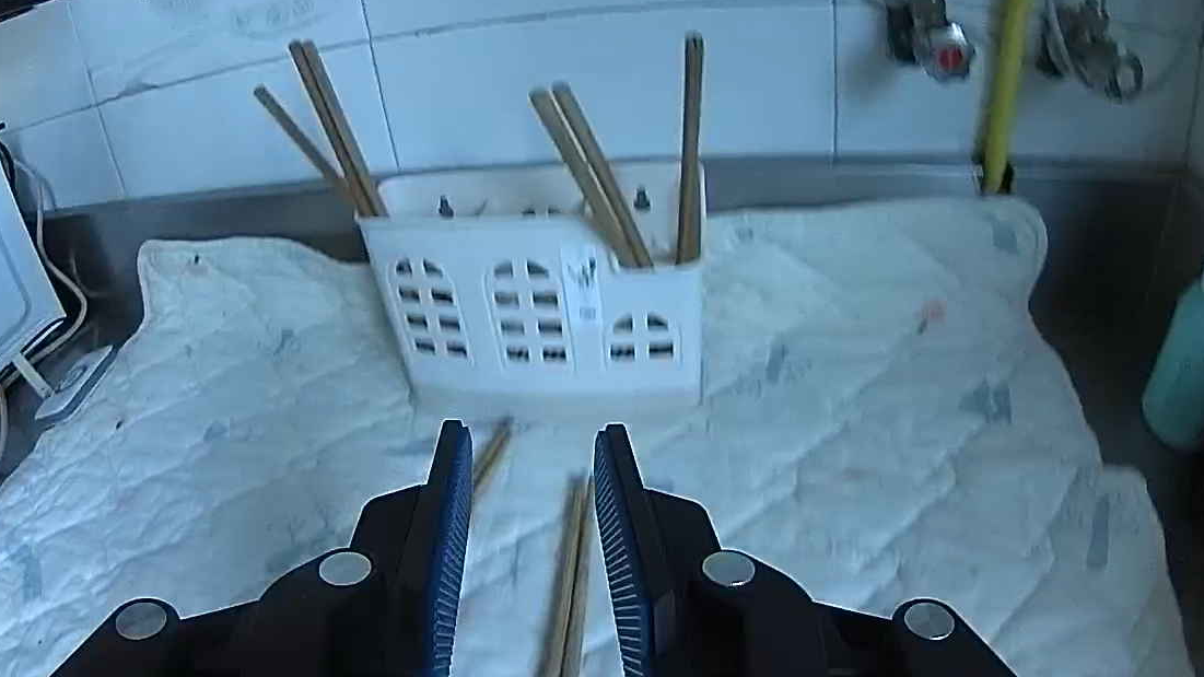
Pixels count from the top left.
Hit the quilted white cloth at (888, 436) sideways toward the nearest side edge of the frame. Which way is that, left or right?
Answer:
right
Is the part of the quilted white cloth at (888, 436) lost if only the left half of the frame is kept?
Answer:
yes
